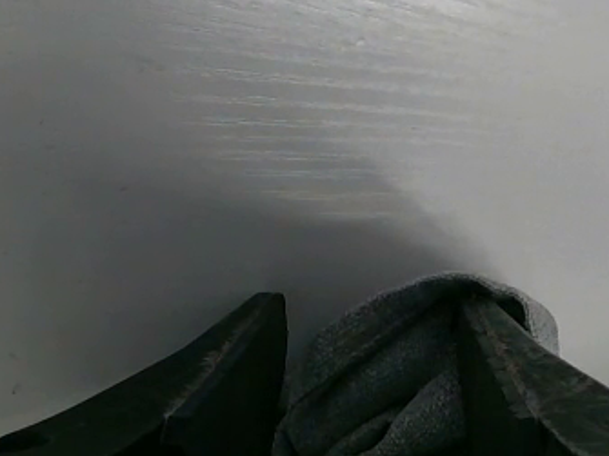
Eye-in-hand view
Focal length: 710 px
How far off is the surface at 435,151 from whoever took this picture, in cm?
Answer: 14.9 cm
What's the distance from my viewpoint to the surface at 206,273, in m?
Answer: 0.141 m
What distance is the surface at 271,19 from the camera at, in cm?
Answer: 12.4 cm
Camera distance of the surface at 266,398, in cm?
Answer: 12.3 cm
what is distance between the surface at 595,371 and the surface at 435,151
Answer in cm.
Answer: 10.5 cm
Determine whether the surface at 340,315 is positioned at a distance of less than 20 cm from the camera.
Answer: Yes
